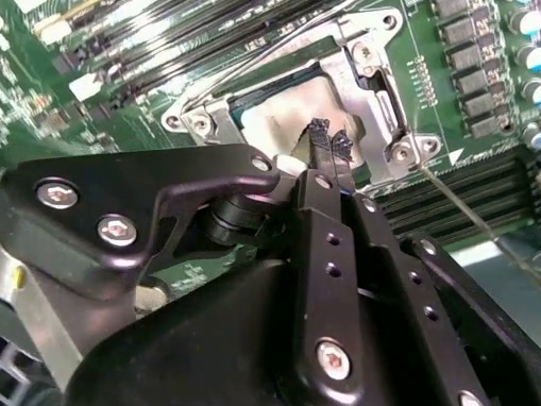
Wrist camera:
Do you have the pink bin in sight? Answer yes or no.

no

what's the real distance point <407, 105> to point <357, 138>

approx. 2.5 centimeters

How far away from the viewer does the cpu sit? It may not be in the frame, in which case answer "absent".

approx. 16.7 centimeters

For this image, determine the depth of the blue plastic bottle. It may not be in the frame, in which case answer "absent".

absent

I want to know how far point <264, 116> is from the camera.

approx. 16.5 centimeters

